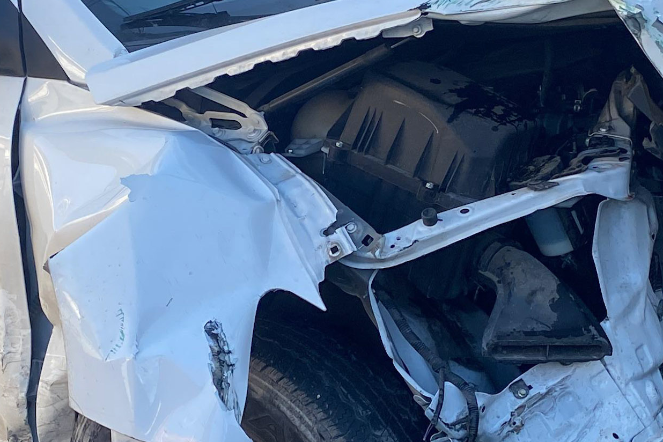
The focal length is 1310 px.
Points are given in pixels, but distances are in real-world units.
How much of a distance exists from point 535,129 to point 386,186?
1.12ft

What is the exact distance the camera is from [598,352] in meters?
2.56

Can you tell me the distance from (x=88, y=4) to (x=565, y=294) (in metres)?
1.24

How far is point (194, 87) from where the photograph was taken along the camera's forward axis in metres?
2.67

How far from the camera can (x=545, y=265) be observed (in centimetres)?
273

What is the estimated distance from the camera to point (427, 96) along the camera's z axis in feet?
9.12

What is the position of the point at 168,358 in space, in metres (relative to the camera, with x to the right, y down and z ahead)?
(-0.30, 0.25, 2.41)

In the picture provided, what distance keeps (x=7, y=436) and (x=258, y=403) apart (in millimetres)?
705

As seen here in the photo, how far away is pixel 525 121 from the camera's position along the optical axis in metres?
2.77

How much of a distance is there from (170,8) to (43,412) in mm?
966

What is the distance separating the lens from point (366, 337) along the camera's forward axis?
2.79 metres

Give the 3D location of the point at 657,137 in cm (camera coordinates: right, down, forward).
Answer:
(66, -17, 260)

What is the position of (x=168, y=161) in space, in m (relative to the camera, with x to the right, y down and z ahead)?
(-0.31, -0.11, 2.55)

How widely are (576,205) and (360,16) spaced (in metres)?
0.62

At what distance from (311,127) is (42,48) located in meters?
0.60

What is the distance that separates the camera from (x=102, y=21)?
9.62 ft

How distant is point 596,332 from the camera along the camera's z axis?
2571mm

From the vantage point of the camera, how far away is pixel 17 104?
2.88 metres
